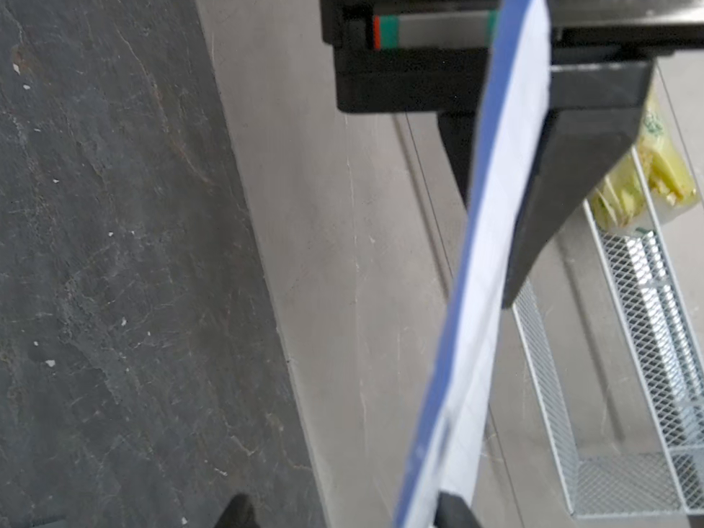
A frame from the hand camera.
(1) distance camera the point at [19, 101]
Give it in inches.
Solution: 14.4
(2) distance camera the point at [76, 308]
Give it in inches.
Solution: 14.6
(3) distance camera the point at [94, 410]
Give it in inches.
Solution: 14.4
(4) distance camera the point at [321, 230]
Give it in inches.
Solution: 24.5
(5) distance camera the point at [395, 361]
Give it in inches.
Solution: 23.7
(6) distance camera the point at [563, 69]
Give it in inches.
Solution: 4.2
